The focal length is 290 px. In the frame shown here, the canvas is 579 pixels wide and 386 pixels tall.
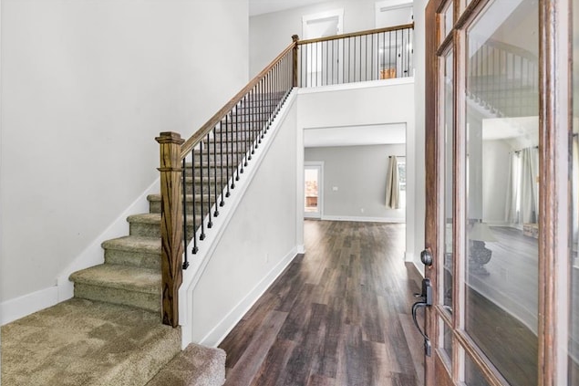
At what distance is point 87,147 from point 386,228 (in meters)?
6.70

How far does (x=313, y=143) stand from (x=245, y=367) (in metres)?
6.99

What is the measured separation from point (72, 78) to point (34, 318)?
1.64m

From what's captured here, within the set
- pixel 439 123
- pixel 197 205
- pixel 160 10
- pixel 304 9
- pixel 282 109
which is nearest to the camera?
pixel 439 123

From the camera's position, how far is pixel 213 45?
406 centimetres

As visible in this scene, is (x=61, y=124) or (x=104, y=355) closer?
(x=104, y=355)

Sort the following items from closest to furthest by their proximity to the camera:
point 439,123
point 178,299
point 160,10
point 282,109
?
point 439,123 < point 178,299 < point 160,10 < point 282,109

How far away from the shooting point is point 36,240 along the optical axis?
6.45 ft

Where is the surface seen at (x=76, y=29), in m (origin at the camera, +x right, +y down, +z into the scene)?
(-1.58, -1.21, 2.18)

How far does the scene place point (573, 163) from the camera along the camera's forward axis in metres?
0.61

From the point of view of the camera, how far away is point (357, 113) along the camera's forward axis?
4496mm

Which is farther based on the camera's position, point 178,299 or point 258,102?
point 258,102

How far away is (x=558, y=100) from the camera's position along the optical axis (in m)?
0.62

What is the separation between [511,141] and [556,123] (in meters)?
0.18

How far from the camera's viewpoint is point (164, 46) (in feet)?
10.2

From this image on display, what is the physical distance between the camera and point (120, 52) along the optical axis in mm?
2554

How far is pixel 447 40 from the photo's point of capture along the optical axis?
1.03 meters

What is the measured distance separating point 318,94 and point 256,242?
2799 mm

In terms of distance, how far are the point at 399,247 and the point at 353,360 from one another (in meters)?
3.65

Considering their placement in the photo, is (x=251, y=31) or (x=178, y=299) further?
(x=251, y=31)

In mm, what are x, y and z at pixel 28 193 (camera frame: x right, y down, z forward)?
(-1687, 0, 1905)

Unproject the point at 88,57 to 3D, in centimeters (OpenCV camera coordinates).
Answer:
(-155, -104, 228)

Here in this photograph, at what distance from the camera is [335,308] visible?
2698mm
